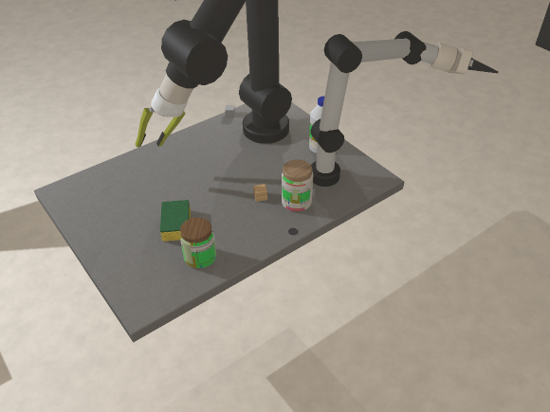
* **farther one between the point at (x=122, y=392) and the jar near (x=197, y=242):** point at (x=122, y=392)
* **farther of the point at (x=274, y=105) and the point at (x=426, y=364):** point at (x=426, y=364)
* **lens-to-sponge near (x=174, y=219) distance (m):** 1.3
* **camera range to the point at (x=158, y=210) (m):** 1.4
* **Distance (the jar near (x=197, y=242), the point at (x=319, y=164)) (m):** 0.4
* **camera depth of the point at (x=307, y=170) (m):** 1.3
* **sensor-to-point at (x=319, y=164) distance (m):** 1.4
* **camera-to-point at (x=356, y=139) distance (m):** 2.7
